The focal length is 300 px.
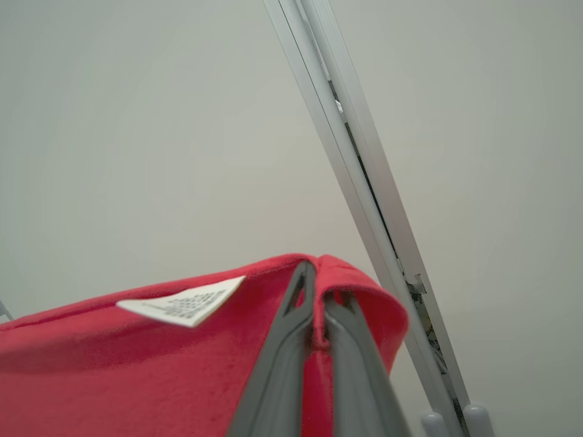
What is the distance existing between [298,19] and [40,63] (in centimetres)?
48.5

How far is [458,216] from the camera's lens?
0.379 meters

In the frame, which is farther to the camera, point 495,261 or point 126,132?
point 126,132

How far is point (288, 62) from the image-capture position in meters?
0.408

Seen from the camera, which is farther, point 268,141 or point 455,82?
point 268,141

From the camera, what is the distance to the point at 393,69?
36.8 centimetres

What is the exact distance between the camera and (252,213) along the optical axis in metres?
0.490

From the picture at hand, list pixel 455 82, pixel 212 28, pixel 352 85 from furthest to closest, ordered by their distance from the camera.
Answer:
pixel 212 28 → pixel 352 85 → pixel 455 82

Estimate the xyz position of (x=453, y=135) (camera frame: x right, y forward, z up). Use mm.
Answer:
(198, 358, 102)

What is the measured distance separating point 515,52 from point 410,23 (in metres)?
0.120

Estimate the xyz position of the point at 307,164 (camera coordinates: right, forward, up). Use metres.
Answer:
(0.023, 0.434, 0.077)

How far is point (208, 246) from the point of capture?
541mm

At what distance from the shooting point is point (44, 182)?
65.5cm

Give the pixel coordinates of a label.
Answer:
[183, 303]

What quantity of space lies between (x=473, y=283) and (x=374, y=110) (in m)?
0.273

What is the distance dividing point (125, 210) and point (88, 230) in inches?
4.93

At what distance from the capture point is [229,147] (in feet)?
1.553

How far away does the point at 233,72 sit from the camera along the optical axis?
0.439 meters
